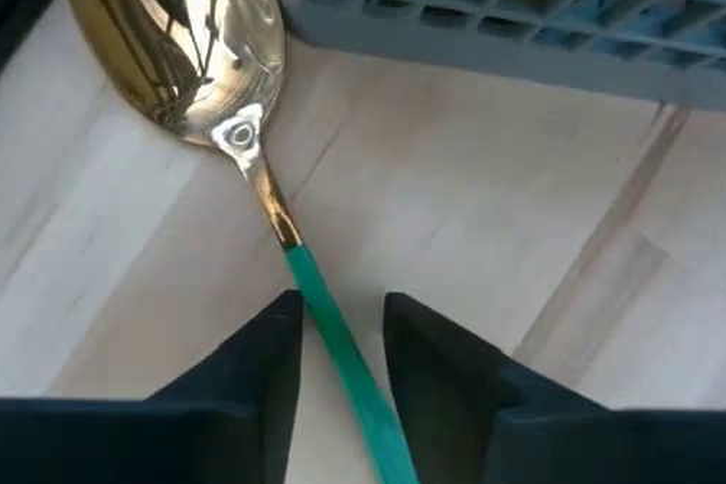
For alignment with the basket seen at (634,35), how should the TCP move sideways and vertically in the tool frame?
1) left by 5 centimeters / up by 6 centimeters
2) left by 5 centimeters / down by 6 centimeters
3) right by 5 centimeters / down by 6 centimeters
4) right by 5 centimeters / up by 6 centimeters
4)

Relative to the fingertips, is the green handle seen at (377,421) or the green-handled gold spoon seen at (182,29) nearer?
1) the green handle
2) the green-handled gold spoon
1)

